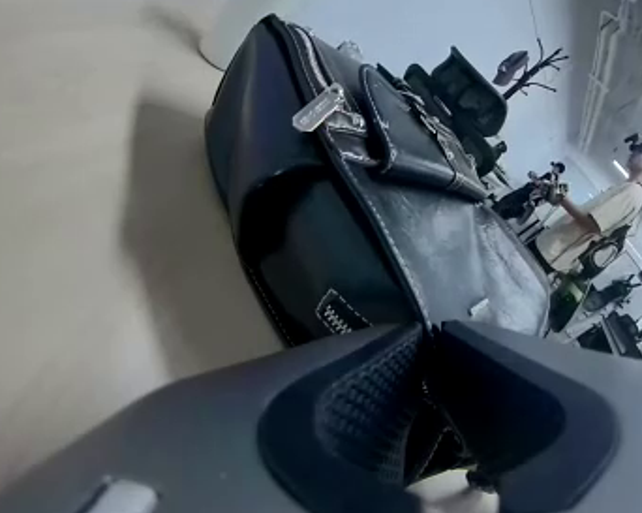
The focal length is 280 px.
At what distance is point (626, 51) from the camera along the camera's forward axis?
1.326 m

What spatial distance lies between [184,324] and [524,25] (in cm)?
296.4

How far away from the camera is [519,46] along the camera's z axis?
5.500ft

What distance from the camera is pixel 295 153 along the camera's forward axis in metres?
0.122

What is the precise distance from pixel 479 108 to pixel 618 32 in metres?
2.675

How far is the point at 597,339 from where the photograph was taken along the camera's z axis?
195.0cm

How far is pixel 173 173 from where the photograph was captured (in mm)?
191

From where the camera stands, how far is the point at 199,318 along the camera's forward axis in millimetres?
159

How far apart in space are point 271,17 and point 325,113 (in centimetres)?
11.4

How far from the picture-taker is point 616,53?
1.372 metres

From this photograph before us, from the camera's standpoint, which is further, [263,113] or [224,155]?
[224,155]

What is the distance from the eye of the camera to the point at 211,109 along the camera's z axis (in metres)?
0.193

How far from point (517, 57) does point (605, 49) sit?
2017 mm

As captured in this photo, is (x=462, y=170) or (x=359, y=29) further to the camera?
(x=359, y=29)

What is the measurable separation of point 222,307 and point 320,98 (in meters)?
0.123

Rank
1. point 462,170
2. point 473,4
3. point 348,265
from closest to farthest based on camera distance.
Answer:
1. point 348,265
2. point 462,170
3. point 473,4

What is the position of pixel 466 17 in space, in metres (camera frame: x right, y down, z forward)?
(0.933, -1.712, 1.382)

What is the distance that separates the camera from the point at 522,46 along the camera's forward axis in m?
1.679

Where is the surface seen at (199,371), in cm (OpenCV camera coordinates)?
(-6.1, 5.7, 14.6)

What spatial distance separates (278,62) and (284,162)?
7.7cm

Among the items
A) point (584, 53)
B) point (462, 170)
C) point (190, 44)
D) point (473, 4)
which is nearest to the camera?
point (462, 170)

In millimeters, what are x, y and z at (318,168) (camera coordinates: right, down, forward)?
(-2, -39, 125)

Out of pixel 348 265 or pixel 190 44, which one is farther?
pixel 190 44
